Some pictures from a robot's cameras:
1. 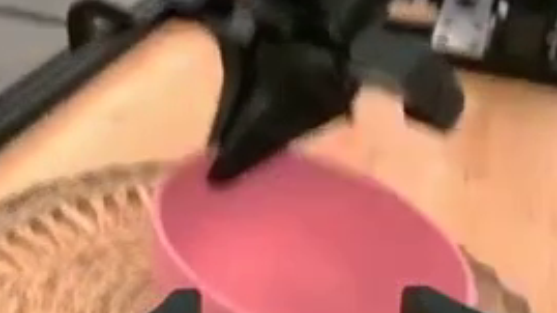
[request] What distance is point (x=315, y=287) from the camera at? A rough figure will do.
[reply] 14 inches
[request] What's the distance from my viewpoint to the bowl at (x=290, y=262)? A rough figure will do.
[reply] 14 inches
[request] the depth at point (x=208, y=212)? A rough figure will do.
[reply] 14 inches
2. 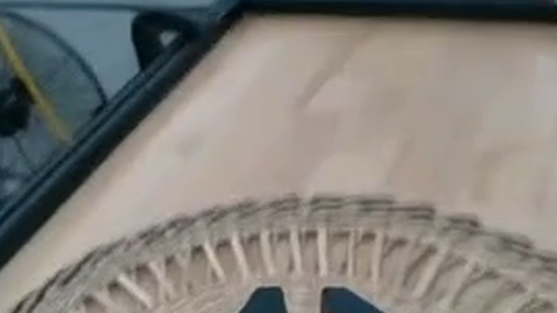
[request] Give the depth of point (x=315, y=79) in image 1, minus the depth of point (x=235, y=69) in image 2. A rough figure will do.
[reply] -10 inches
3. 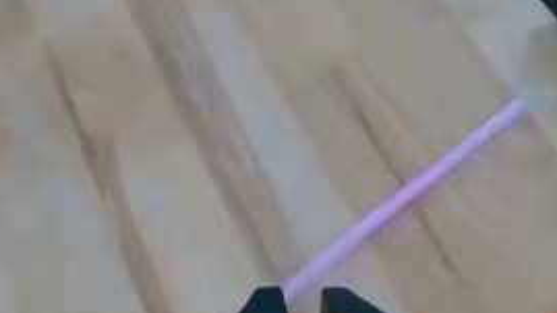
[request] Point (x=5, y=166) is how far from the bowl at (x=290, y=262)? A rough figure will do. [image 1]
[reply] 9 inches
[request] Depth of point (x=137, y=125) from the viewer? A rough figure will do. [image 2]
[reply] 21 inches
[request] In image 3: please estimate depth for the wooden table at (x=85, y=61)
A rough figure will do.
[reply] 13 inches
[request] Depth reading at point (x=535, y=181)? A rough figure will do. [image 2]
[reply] 16 inches
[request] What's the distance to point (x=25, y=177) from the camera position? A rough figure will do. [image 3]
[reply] 12 inches
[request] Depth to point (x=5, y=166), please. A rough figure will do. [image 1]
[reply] 19 inches
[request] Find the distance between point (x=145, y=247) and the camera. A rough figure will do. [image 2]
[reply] 16 inches
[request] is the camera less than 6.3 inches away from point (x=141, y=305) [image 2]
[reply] No
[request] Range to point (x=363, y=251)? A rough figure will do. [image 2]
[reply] 15 inches
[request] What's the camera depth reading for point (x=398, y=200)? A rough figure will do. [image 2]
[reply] 16 inches
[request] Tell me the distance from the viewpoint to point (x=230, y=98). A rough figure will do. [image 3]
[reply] 12 inches
